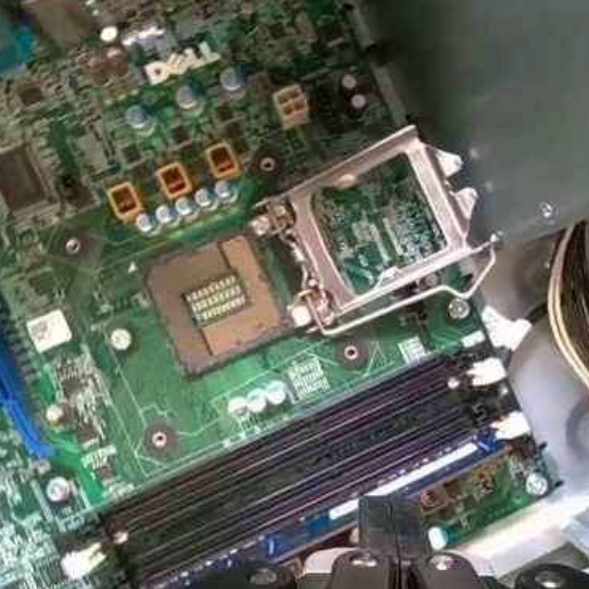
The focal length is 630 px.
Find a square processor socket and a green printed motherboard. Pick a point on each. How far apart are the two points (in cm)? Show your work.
Square processor socket: pixel (211, 292), depth ≈ 22.4 cm
Green printed motherboard: pixel (102, 169), depth ≈ 22.2 cm
Gap across the image ≈ 5.9 cm
Depth gap = 22.4 − 22.2 = 0.2 cm
Distance = √(gap across the image² + depth gap²) = √(5.9² + 0.2²) = 5.9 cm
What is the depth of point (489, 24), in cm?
15.5
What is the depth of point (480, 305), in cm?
24.2
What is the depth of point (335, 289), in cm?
22.0
